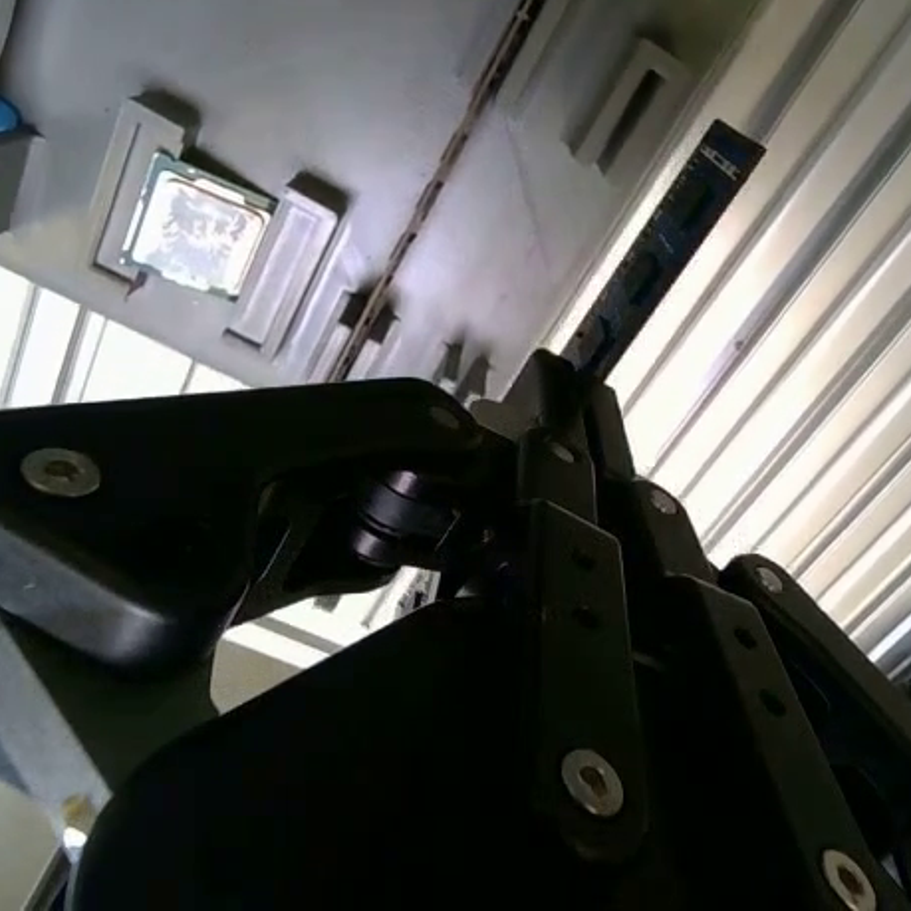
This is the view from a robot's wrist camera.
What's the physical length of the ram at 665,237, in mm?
About 50 millimeters.
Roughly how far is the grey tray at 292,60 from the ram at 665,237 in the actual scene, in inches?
Approximately 5.5 inches.
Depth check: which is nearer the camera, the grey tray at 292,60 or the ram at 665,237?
It's the ram.
